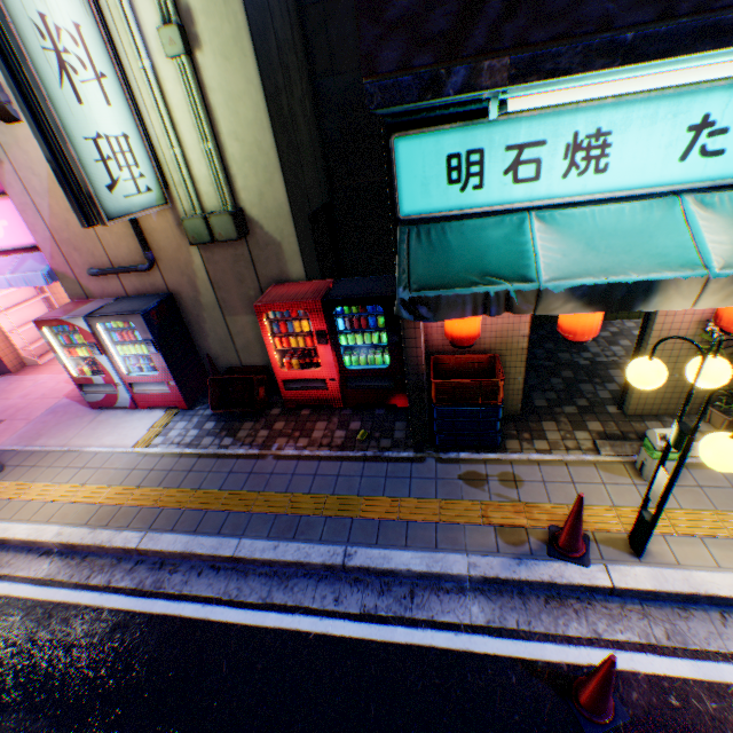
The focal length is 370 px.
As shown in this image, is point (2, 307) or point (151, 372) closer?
point (151, 372)

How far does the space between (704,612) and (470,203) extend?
14.8 feet

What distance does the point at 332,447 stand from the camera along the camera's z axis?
581 centimetres

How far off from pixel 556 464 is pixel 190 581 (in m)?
4.88

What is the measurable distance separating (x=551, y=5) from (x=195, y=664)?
6.00 metres

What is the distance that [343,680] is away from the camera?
3.44m

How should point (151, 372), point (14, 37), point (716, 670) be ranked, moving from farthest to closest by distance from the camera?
point (151, 372)
point (14, 37)
point (716, 670)

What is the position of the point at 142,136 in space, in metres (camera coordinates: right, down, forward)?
(-3.18, -3.26, 5.20)

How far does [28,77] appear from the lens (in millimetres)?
3832

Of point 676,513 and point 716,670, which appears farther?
point 676,513

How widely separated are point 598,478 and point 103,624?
6.15 meters

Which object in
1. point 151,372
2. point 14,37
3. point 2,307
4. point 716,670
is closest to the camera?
point 716,670

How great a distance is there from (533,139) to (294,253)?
3.93 meters

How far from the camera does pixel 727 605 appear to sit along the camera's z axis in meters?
3.49

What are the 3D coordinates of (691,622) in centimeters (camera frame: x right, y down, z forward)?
(305, 240, 344)

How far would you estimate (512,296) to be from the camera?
3.31 meters

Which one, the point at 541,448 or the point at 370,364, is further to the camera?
the point at 370,364

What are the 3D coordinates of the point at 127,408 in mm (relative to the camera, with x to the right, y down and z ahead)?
(-4933, 863, 7570)

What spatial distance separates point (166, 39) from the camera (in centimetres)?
468

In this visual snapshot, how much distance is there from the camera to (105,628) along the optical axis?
413 centimetres

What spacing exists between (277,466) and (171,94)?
5542 mm

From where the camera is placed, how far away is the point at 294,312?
5.84 metres

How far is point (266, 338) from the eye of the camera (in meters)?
6.00
